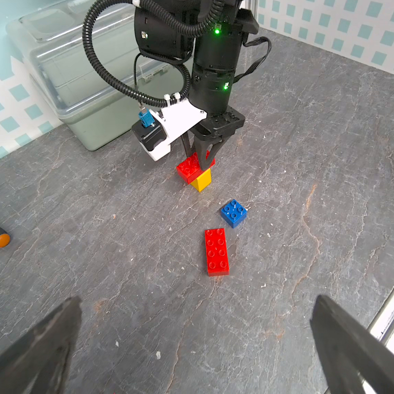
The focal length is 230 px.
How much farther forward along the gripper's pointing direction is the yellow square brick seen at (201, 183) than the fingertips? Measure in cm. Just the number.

31.0

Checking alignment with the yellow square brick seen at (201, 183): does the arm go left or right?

right

